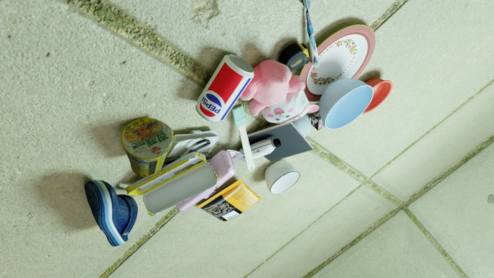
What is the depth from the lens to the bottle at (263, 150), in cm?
95.7
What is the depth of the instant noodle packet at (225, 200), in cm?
116.9
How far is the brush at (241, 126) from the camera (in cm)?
90.4
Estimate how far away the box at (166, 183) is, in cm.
84.6
